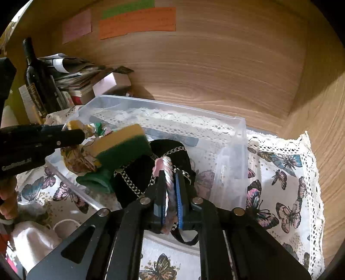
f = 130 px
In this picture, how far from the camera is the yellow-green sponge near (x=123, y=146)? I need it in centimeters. It's 14.4 cm away.
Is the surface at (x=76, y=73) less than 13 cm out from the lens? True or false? false
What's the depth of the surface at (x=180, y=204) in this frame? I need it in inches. Its depth is about 3.0 in.
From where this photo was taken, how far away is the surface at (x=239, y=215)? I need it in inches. I'd say 2.4 in.
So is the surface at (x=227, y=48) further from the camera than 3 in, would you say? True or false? true
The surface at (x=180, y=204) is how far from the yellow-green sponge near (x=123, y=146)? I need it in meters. It comes to 0.095 m.
